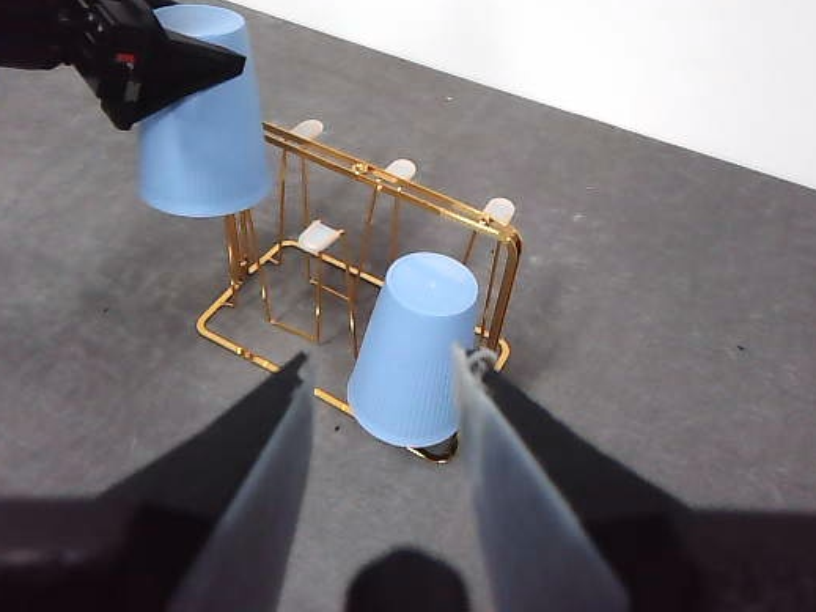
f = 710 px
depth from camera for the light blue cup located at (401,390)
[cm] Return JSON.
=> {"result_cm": 42.9}
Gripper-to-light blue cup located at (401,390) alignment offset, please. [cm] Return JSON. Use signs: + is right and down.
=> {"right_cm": 0.3, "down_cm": 17.3}
